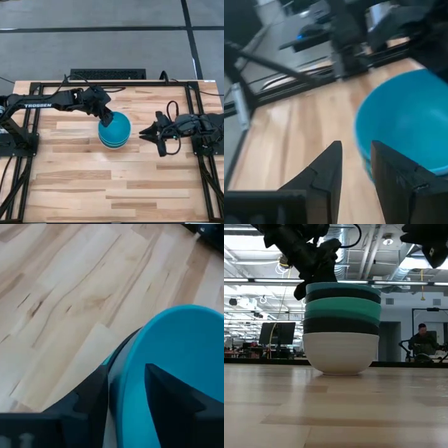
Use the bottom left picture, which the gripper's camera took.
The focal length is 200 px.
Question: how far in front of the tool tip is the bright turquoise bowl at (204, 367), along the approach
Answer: That'd be 5.9 centimeters.

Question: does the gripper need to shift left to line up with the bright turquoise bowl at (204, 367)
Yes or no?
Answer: no

